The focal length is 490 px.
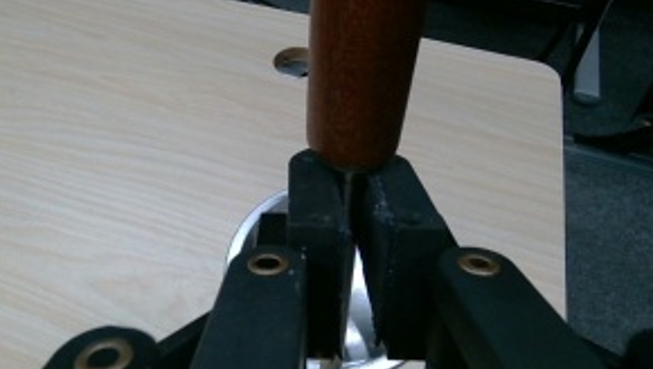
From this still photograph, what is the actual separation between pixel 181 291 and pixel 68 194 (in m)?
0.12

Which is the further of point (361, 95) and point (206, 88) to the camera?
point (206, 88)

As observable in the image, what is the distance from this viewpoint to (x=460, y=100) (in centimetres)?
44.5

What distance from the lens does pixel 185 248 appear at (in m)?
0.34

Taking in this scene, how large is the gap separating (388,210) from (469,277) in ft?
0.06

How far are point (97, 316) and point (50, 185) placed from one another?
0.12m

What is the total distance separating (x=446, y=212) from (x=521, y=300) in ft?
1.01

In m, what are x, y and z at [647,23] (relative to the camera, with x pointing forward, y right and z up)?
(1.579, 1.025, 0.517)

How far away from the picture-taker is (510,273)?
0.242 ft

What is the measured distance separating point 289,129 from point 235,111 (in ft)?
0.17

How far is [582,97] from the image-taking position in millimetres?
1288

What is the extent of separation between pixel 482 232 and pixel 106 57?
14.68 inches

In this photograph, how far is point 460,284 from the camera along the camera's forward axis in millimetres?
71

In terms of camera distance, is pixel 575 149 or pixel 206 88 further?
pixel 575 149

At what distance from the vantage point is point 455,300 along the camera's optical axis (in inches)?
2.72

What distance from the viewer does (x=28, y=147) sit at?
1.251 feet

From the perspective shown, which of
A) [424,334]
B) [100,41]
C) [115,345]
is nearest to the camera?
[115,345]

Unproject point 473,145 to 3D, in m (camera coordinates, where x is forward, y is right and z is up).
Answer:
(0.412, 0.122, 0.033)

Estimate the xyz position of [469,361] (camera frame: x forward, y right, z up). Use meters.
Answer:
(0.065, 0.018, -0.023)

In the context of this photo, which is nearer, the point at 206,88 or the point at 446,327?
the point at 446,327

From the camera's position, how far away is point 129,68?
0.45m

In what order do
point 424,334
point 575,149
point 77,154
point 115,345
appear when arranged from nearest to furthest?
point 115,345 < point 424,334 < point 77,154 < point 575,149

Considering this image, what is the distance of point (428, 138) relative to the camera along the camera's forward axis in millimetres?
413
